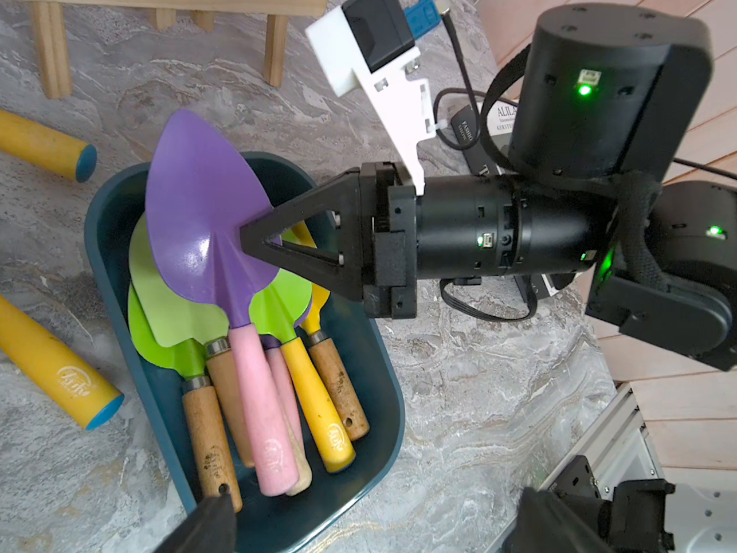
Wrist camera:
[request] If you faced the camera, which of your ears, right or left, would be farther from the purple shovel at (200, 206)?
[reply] Left
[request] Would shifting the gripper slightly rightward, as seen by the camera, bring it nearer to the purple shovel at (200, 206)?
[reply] No
